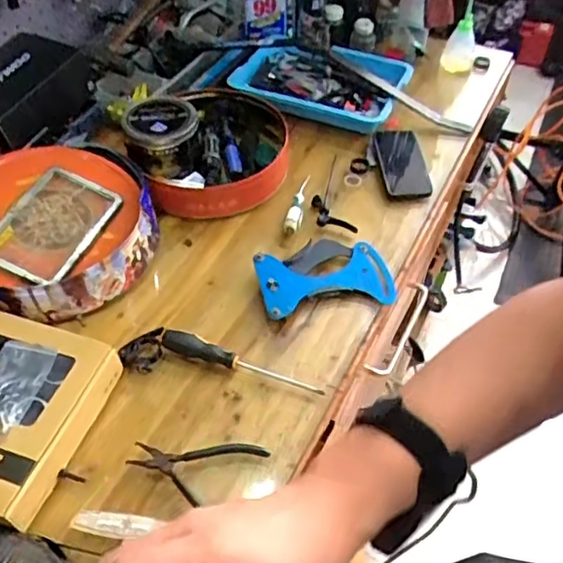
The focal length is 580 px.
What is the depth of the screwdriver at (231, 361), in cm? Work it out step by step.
Opposite edges: (161, 336), (323, 390)
Real span across the view ≈ 22.0 cm
Span in pixels = √((323 − 161)² + (390 − 336)²) = 171 px
Distance = focal length × real span / span in pixels = 580 × 22.0 / 171 = 74.6 cm
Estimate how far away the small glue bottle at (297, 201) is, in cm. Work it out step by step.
Opposite edges: (309, 175), (289, 234)
Real span across the view ≈ 10.0 cm
Span in pixels = √((309 − 289)² + (234 − 175)²) = 62 px
Distance = focal length × real span / span in pixels = 580 × 10.0 / 62 = 93.5 cm
